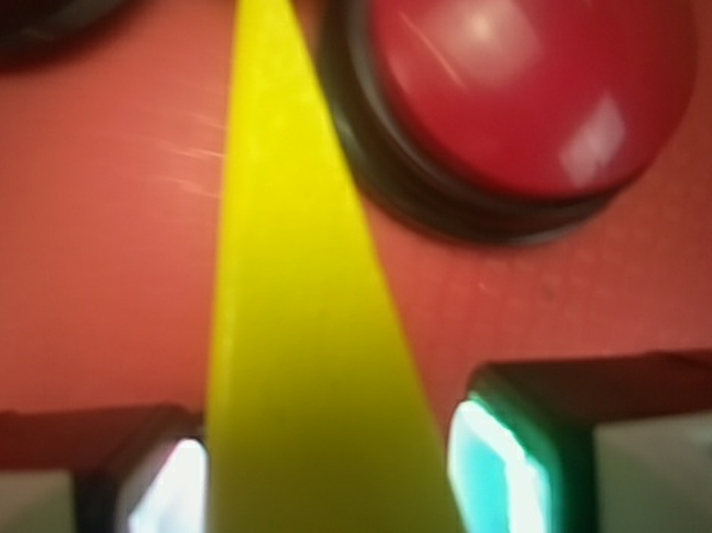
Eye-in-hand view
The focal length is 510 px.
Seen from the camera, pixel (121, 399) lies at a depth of 115 mm.
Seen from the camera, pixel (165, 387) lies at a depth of 117 mm.
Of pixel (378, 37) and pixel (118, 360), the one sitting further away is pixel (118, 360).
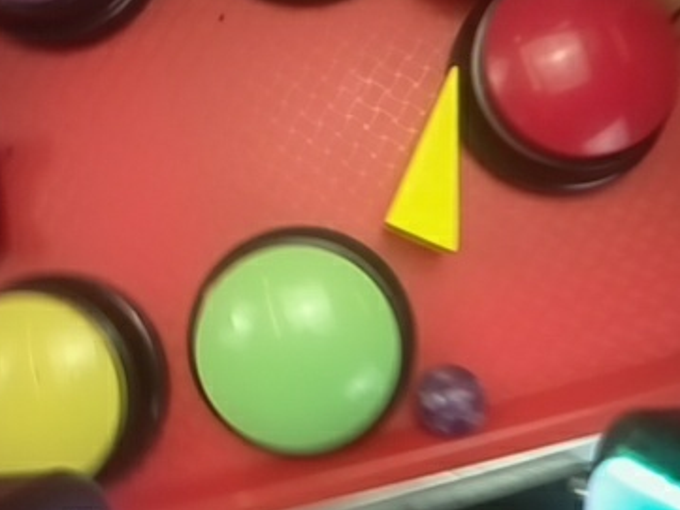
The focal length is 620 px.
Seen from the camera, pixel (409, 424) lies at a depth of 237 mm.
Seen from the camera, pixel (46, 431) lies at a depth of 216 mm.
